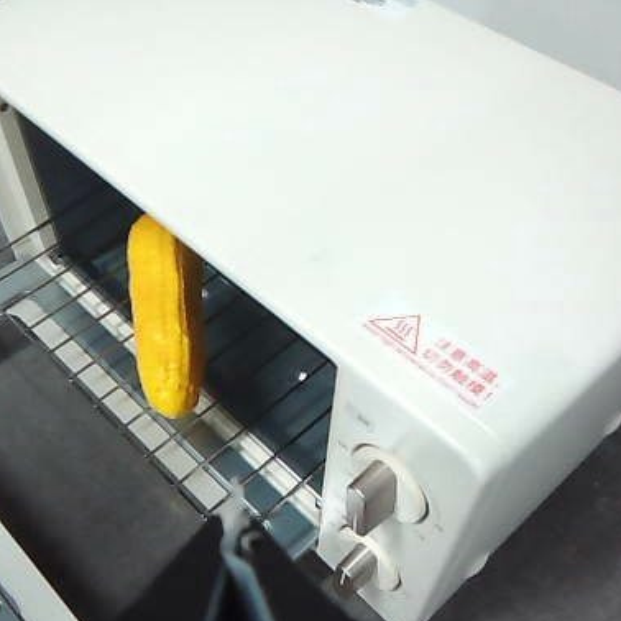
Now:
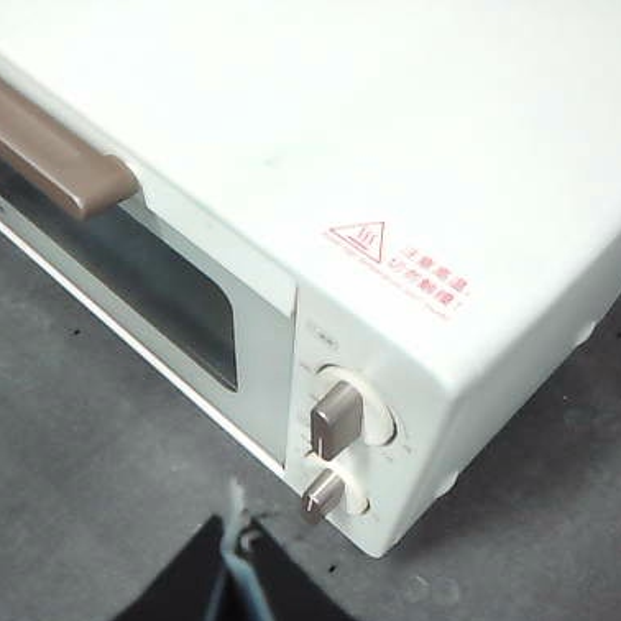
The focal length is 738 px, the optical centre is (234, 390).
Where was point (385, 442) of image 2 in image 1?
[417, 520]
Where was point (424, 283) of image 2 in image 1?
[457, 373]
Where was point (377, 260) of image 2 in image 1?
[412, 350]
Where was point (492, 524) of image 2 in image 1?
[523, 608]
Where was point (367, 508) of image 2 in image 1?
[398, 584]
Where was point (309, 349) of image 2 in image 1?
[347, 428]
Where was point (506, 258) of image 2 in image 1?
[534, 352]
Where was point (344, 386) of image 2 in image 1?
[379, 465]
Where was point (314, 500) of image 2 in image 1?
[347, 574]
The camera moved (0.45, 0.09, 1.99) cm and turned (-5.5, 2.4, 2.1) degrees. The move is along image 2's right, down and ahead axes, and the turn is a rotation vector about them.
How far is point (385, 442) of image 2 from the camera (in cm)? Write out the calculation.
Same point in image 1: (417, 520)
Lens distortion: small
Corrected for the turn = (417, 520) rotated by (5.5, -2.4, -2.1) degrees = (386, 441)
Disparity in x = 386 - 385 = 1 px, too small to triangulate
Depth ~ 26.9 cm
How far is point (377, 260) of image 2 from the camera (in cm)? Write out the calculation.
Same point in image 1: (412, 350)
Lens distortion: small
Corrected for the turn = (412, 350) rotated by (5.5, -2.4, -2.1) degrees = (378, 273)
Disparity in y = 273 - 260 = 13 px
Pixels from centre = 273 - 390 = -117 px
Depth = (focal length * move down - pixels from centre * move ahead) / disparity = (738 * 0.09 - (-117) * 1.99) / 13 = (66.42 - (-232.83)) / 13 = 299.25 / 13 = 23.0 cm
